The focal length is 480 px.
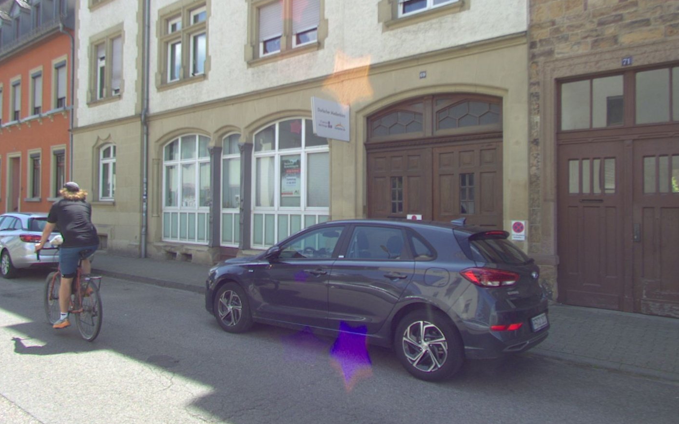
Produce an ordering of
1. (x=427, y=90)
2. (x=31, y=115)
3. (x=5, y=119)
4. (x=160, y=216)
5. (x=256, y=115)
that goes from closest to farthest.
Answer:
1. (x=427, y=90)
2. (x=256, y=115)
3. (x=160, y=216)
4. (x=31, y=115)
5. (x=5, y=119)

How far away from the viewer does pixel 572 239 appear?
770 centimetres

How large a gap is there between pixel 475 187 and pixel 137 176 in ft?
32.8

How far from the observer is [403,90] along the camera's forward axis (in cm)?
899

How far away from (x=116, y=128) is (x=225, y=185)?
15.9ft

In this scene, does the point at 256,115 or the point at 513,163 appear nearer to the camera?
the point at 513,163

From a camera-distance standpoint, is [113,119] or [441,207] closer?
[441,207]

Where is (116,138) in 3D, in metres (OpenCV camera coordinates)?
(-7.04, -2.25, 14.62)

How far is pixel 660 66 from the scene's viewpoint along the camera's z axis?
7.06m

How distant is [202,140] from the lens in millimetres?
13396

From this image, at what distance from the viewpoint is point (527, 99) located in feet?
25.6

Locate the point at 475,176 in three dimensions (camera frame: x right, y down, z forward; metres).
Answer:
(2.32, -0.59, 8.57)

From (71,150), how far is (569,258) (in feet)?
51.8

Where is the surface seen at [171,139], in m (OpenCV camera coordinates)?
(-4.86, -2.04, 13.49)

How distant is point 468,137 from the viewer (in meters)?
8.53

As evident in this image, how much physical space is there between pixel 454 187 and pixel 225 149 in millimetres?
6430

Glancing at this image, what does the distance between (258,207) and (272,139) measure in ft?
5.84

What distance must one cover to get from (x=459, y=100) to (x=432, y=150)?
96 centimetres

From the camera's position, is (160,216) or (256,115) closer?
(256,115)

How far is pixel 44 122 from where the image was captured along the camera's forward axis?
60.1 ft

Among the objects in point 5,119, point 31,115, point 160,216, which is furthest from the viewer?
point 5,119

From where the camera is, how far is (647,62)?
22.9 ft

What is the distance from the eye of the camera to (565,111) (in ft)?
25.8
